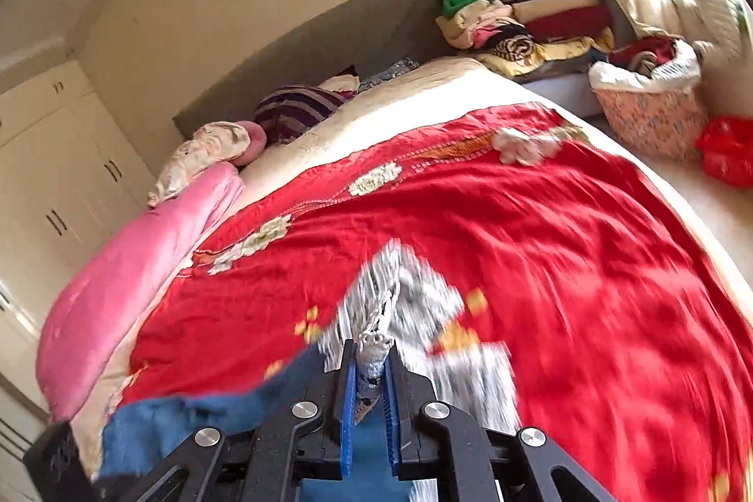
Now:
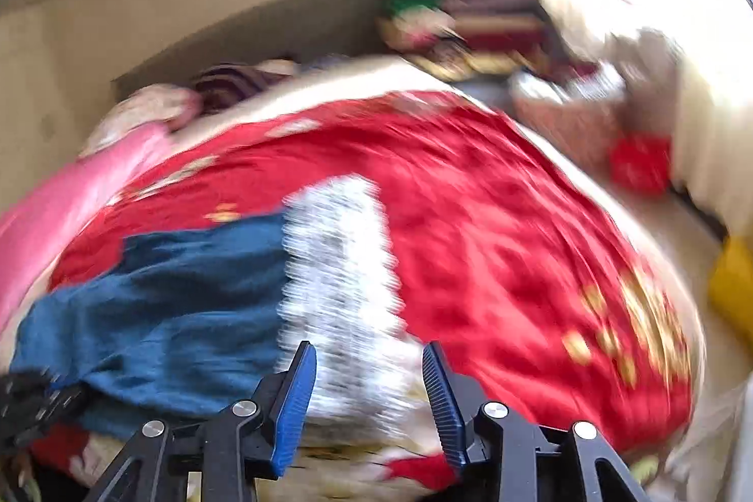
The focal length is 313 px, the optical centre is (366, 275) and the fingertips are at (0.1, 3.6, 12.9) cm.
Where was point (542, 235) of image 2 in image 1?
[694, 398]
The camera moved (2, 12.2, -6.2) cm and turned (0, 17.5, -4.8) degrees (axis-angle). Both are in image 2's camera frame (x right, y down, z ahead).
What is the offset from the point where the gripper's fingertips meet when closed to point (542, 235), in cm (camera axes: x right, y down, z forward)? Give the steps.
In image 1: (694, 398)
Lens distortion: too large to triangulate
Estimated depth: about 21.8 cm
Right of the camera: about 14.0 cm
Down from the camera: about -3.2 cm
Offset = (right, down, depth) - fingertips = (14.0, -3.2, 21.8) - (0.1, 3.6, 12.9) = (13.9, -6.8, 8.9) cm
Between the fingers? no
